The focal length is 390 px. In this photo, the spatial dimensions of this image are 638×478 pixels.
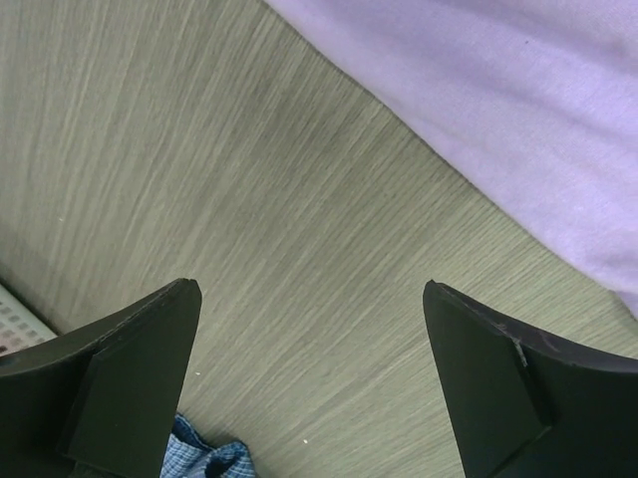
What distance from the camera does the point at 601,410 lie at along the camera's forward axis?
0.058 m

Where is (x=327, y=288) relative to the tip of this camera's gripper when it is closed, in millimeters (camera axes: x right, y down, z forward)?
(8, 11, 92)

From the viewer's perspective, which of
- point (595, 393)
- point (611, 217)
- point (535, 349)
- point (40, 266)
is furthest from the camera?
point (40, 266)

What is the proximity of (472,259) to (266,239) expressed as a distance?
119 millimetres

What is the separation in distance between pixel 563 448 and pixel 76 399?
89 millimetres

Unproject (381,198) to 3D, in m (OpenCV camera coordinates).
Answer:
(0.032, -0.022, 0.207)

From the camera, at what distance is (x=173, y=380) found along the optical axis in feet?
0.401

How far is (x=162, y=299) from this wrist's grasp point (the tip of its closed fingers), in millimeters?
54

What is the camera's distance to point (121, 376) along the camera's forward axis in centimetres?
9.0

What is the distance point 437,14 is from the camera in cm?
16.4

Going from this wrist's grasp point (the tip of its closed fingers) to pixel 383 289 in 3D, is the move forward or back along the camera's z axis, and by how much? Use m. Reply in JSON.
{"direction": "forward", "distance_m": 0.078}

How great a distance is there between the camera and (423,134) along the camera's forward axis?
184mm

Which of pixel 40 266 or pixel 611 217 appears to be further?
pixel 40 266

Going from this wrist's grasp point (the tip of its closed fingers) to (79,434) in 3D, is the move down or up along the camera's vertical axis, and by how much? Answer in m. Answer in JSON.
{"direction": "down", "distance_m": 0.019}

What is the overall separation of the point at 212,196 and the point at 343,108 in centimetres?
10.1

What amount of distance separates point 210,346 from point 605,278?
10.11 inches

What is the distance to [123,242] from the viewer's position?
291mm

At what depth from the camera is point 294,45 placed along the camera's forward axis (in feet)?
0.628

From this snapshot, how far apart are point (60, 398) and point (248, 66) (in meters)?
0.181

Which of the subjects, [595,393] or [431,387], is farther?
[431,387]

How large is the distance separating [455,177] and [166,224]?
0.619ft

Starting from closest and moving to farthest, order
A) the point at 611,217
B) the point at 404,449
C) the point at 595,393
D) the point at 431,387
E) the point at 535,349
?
1. the point at 595,393
2. the point at 535,349
3. the point at 611,217
4. the point at 431,387
5. the point at 404,449

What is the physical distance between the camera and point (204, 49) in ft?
0.684

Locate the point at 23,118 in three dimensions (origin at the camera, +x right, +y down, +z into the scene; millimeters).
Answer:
(-213, -89, 277)

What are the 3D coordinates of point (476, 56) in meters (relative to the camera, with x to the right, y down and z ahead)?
(0.066, -0.078, 0.164)

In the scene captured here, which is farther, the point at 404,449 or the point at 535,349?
the point at 404,449

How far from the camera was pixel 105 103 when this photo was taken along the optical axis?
0.246 metres
